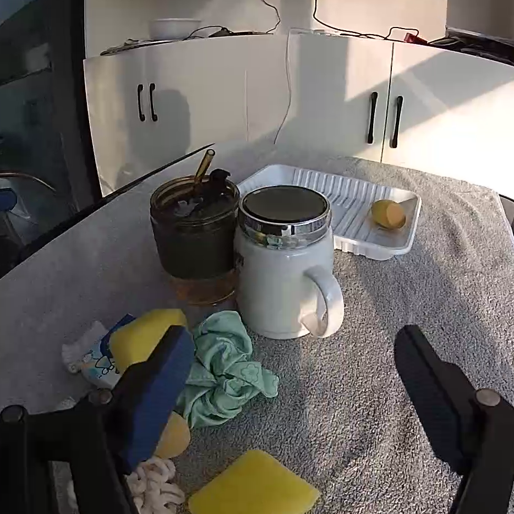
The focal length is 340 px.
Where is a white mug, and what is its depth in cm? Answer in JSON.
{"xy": [286, 284], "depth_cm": 26.8}
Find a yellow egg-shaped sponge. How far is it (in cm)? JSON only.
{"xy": [389, 213], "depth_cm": 45.7}
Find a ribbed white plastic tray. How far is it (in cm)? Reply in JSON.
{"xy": [346, 201], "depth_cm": 55.3}
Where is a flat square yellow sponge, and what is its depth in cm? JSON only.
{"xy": [253, 501], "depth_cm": 15.6}
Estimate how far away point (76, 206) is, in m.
1.287
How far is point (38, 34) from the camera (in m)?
0.942
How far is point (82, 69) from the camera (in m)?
1.042
